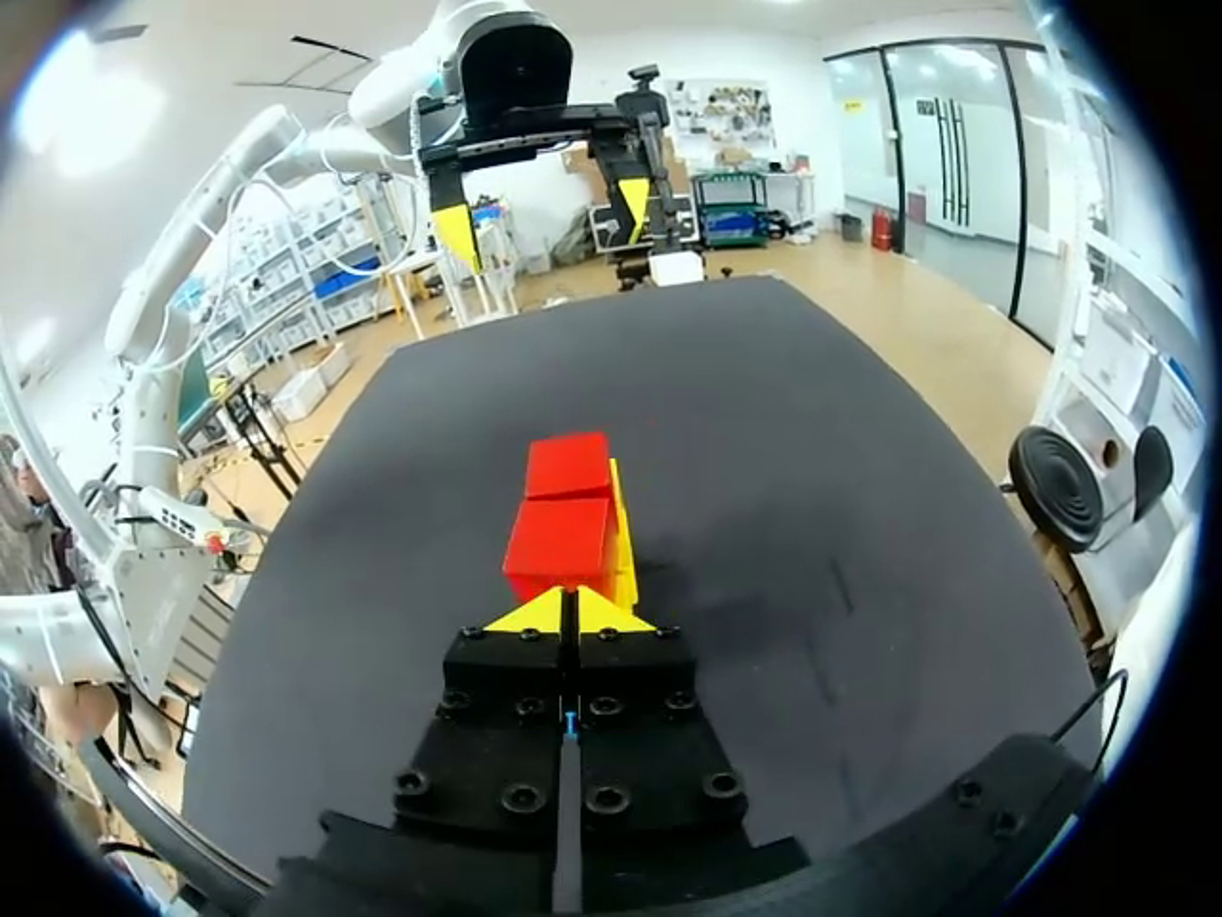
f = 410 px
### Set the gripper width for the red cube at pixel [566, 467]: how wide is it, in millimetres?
30 mm

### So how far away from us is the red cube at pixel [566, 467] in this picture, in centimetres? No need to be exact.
15 cm

